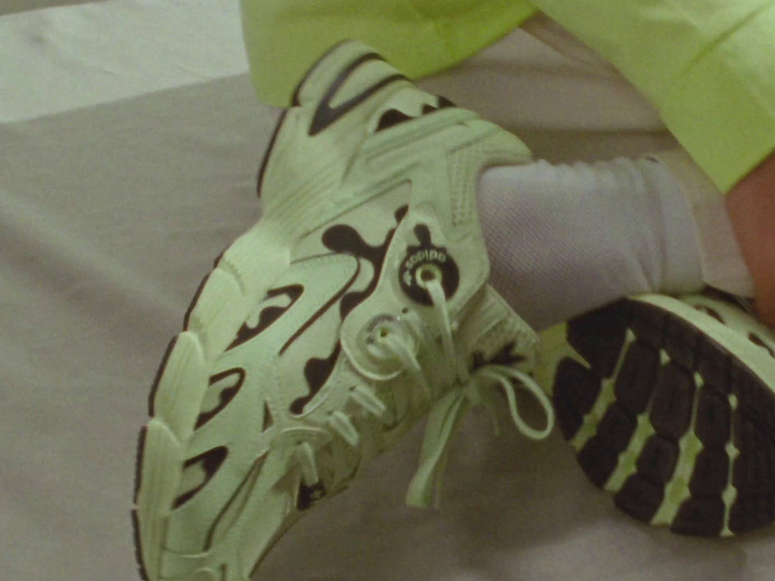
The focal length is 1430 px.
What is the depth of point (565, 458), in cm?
69.0
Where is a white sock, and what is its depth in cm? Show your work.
Position in the image: (587, 235)
Edges: (487, 235), (697, 233)
Size in pixels = sqrt((697 - 487)**2 + (235 - 233)**2) = 210 px
Actual size ~ 9.9 cm
Distance = focal length * actual size / size in pixels = 1430 * 9.9 / 210 = 67.4 cm
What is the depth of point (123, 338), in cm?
75.4
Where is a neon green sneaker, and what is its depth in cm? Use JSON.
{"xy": [329, 329], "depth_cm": 63.6}
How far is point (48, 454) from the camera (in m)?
0.689
